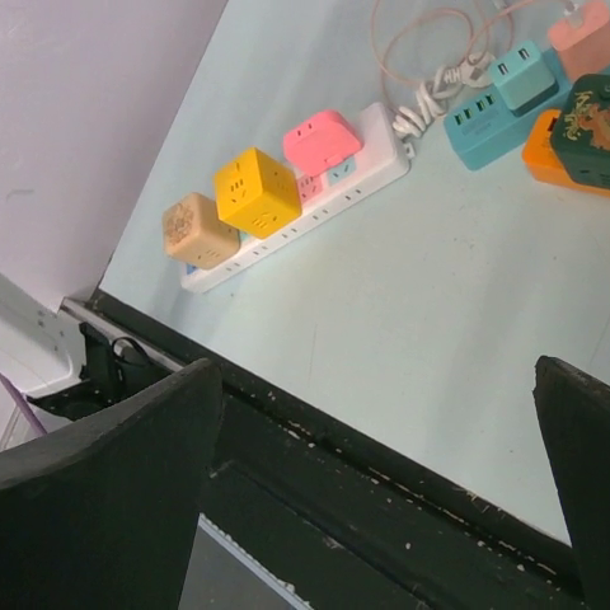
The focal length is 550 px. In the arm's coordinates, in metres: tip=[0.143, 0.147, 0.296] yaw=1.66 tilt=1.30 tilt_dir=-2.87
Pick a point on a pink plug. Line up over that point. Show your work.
Pink plug: pixel (320, 142)
Going straight down, the gripper lands at: (606, 456)
Error right in the picture ≈ -0.200 m
Error up in the picture ≈ 0.288 m
Picture right, in the arm's axes = (cos(yaw), sin(yaw)) = (cos(1.66), sin(1.66)) = (-0.089, 0.996)
Picture up, in the arm's axes = (-sin(yaw), cos(yaw)) = (-0.996, -0.089)
Move = error right * picture right + error up * picture up = -0.200 * (-0.089, 0.996) + 0.288 * (-0.996, -0.089) = (-0.269, -0.225) m
Target = tip + move = (0.143, 0.147) + (-0.269, -0.225) = (-0.126, -0.078) m
Length of the move = sqrt((-0.269)^2 + (-0.225)^2) = 0.351 m
Lined up before moving (within 0.02 m)? 0.351 >= 0.02, so no
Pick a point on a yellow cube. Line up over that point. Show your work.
Yellow cube: pixel (257, 191)
Going straight down, the gripper lands at: (606, 456)
Error right in the picture ≈ -0.259 m
Error up in the picture ≈ 0.245 m
Picture right, in the arm's axes = (cos(yaw), sin(yaw)) = (cos(1.66), sin(1.66)) = (-0.089, 0.996)
Picture up, in the arm's axes = (-sin(yaw), cos(yaw)) = (-0.996, -0.089)
Move = error right * picture right + error up * picture up = -0.259 * (-0.089, 0.996) + 0.245 * (-0.996, -0.089) = (-0.221, -0.280) m
Target = tip + move = (0.143, 0.147) + (-0.221, -0.280) = (-0.078, -0.133) m
Length of the move = sqrt((-0.221)^2 + (-0.280)^2) = 0.357 m
Lined up before moving (within 0.02 m)? 0.357 >= 0.02, so no
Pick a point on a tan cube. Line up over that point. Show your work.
Tan cube: pixel (201, 238)
Going straight down, the gripper lands at: (606, 456)
Error right in the picture ≈ -0.340 m
Error up in the picture ≈ 0.221 m
Picture right, in the arm's axes = (cos(yaw), sin(yaw)) = (cos(1.66), sin(1.66)) = (-0.089, 0.996)
Picture up, in the arm's axes = (-sin(yaw), cos(yaw)) = (-0.996, -0.089)
Move = error right * picture right + error up * picture up = -0.340 * (-0.089, 0.996) + 0.221 * (-0.996, -0.089) = (-0.190, -0.358) m
Target = tip + move = (0.143, 0.147) + (-0.190, -0.358) = (-0.047, -0.211) m
Length of the move = sqrt((-0.190)^2 + (-0.358)^2) = 0.405 m
Lined up before moving (within 0.02 m)? 0.405 >= 0.02, so no
